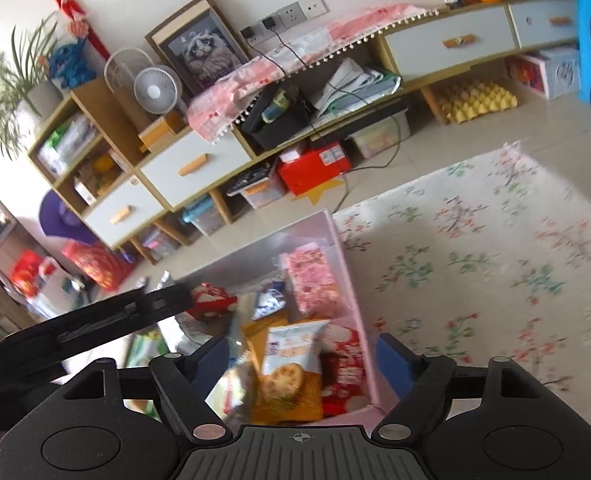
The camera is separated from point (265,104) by 87.7 cm.
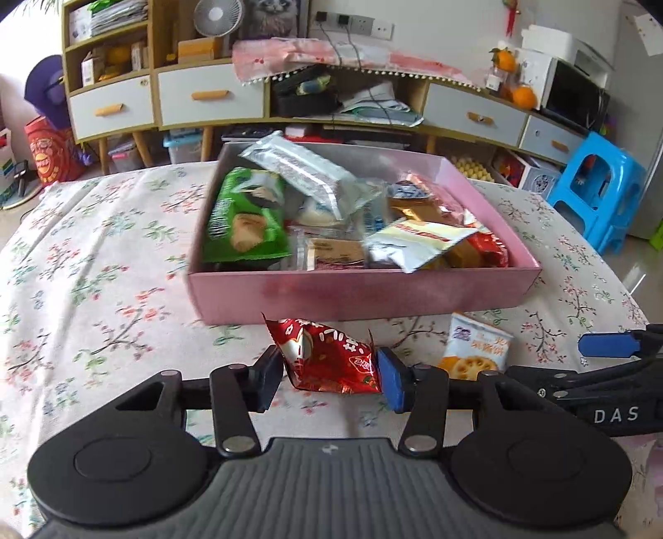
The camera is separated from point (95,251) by 21.7 cm.
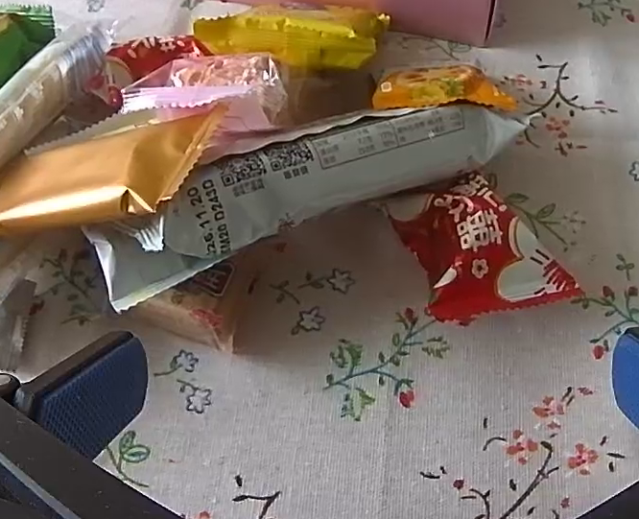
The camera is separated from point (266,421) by 22.5 cm.
